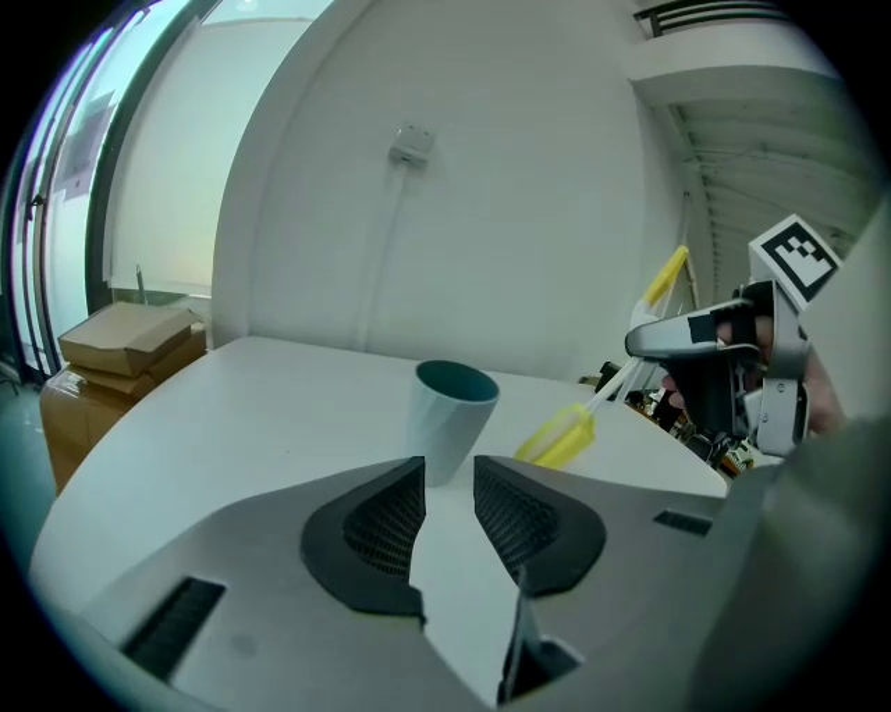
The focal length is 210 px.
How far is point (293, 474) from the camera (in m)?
0.157
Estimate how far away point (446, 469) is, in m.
0.189
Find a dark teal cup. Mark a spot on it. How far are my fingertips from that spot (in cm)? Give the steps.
Where the fingertips would meet: pixel (464, 452), depth ~ 11.0 cm
Dark teal cup: pixel (454, 417), depth ~ 15.9 cm
Forward = object depth - fingertip depth = 15.9 - 11.0 = 4.9 cm
Right of the fingertips ~ -0.4 cm
Down from the fingertips ~ -0.5 cm
Total distance = sqrt(forward**2 + right**2 + down**2) = sqrt(4.9**2 + (-0.4)**2 + (-0.5)**2) = 4.9 cm
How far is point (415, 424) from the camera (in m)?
0.176
